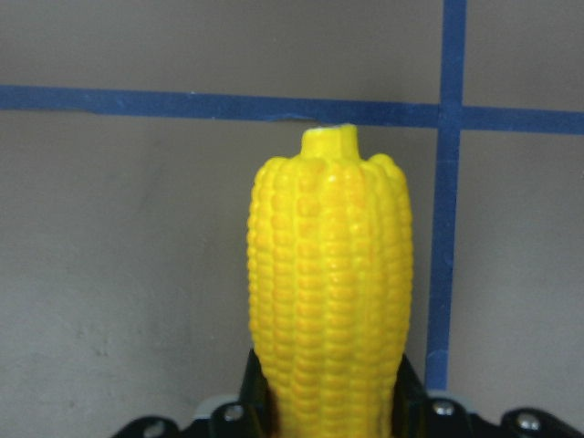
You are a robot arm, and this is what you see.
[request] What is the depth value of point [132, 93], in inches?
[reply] Approximately 6.6 in.
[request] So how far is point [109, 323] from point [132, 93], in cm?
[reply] ~9.4 cm
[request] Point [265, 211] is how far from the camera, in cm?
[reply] Estimated at 12.5 cm.
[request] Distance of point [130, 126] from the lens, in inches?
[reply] It's 6.6 in away.
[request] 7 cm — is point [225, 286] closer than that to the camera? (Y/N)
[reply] N
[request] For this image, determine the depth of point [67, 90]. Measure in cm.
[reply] The depth is 16.5 cm.
